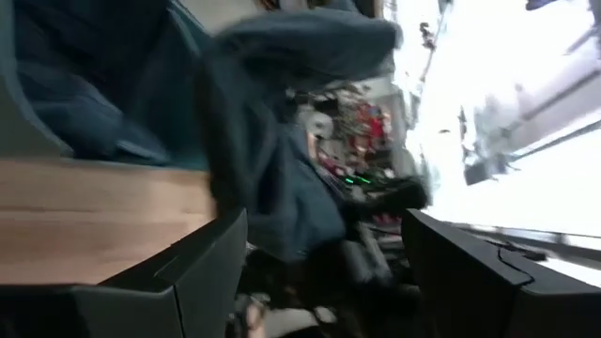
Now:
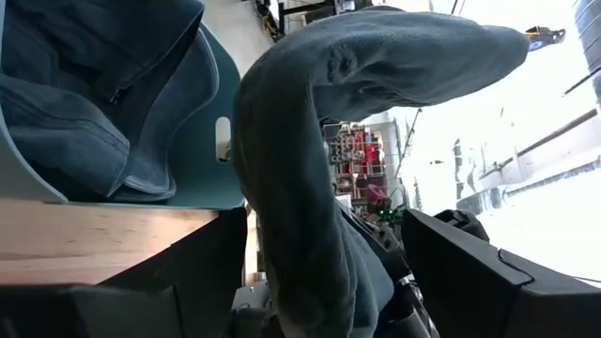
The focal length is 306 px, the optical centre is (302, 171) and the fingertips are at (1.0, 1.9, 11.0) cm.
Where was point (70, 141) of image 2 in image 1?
[71, 111]
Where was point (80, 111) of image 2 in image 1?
[77, 88]
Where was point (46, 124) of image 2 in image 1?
[51, 98]
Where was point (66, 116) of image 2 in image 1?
[66, 92]
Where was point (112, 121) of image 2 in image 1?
[105, 96]
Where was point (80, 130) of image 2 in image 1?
[77, 103]
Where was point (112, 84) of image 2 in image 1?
[103, 66]
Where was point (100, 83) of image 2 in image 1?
[93, 65]
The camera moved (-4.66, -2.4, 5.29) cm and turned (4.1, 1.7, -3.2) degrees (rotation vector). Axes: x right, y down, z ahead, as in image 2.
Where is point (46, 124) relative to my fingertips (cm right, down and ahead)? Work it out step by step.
Match in image 1: (51, 98)
Lens distortion: small
Corrected for the turn = (51, 98) rotated by (-4.1, -1.7, 3.2) degrees = (44, 105)
Parallax in y = 105 - 124 = -19 px
Pixels from centre = 105 - 171 = -66 px
Depth = (focal length * move down - pixels from centre * move ahead) / parallax = (306 * (-2.4) - (-66) * 5.29) / (-19) = (-734.4 - (-349.14)) / (-19) = -385.26 / (-19) = 20.3 cm
Right of the camera ~ -17.3 cm
Down from the camera ~ -3.2 cm
Offset = (right, down, depth) - fingertips = (-17.3, -3.2, 20.3) - (1.0, 1.9, 11.0) = (-18.3, -5.1, 9.3) cm
Between the fingers? no
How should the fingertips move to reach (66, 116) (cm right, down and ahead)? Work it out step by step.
Match in image 1: (66, 92)
Lens distortion: small, but the shift is too small to rely on once the turn is undone
Depth by eye ~ 20.3 cm
Right of the camera ~ -15.9 cm
Down from the camera ~ -3.7 cm
Offset = (right, down, depth) - fingertips = (-15.9, -3.7, 20.3) - (1.0, 1.9, 11.0) = (-16.9, -5.6, 9.3) cm
Between the fingers? no
